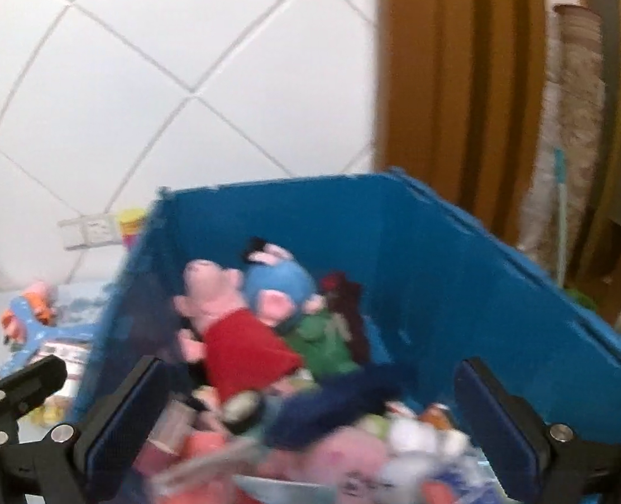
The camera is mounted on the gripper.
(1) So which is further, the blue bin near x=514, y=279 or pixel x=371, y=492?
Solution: The blue bin near x=514, y=279
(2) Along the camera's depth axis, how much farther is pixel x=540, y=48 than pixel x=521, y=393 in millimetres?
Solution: Approx. 362 millimeters
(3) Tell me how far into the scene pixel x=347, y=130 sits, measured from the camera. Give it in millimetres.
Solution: Approx. 820 millimeters
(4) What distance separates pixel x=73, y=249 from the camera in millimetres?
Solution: Approx. 777 millimeters
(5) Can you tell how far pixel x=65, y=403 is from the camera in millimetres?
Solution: Approx. 408 millimeters
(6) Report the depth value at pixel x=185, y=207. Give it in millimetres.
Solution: Approx. 530 millimeters
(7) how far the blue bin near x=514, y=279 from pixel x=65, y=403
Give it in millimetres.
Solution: Approx. 644 millimeters
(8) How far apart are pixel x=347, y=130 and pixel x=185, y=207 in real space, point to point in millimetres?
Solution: Approx. 472 millimeters
